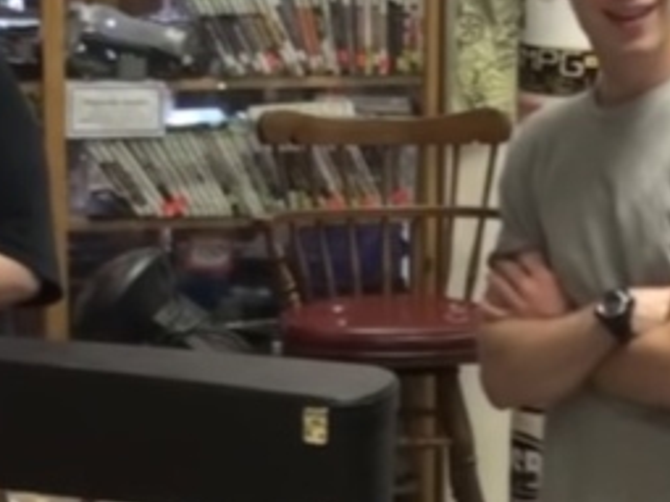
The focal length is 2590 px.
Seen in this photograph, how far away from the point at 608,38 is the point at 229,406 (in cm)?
50

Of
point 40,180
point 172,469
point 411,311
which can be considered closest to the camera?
point 172,469

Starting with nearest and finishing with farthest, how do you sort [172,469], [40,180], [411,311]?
1. [172,469]
2. [40,180]
3. [411,311]

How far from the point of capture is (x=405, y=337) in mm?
4340

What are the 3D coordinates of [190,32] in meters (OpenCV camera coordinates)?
(-0.27, -0.40, 4.80)

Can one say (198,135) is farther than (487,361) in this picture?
Yes

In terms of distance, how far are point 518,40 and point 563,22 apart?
30 centimetres

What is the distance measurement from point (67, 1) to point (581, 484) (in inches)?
99.0

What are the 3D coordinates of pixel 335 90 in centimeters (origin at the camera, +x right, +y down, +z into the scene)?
(0, -30, 489)

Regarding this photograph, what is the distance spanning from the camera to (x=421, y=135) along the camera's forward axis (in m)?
4.63

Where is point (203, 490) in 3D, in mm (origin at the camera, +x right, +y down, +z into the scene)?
(-120, 218, 2358)

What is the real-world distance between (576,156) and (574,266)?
11 centimetres

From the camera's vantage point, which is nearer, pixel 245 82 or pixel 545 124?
pixel 545 124

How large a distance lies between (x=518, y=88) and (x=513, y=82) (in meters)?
0.22

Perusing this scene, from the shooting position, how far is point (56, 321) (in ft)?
15.7

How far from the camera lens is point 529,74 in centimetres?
440

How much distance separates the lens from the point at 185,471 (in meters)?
2.36

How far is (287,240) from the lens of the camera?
4747mm

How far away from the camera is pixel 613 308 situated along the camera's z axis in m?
2.38

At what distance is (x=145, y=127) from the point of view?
4.76 meters

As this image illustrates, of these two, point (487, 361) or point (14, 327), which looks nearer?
point (487, 361)

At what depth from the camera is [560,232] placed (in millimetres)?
2496

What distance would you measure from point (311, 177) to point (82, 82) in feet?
1.49
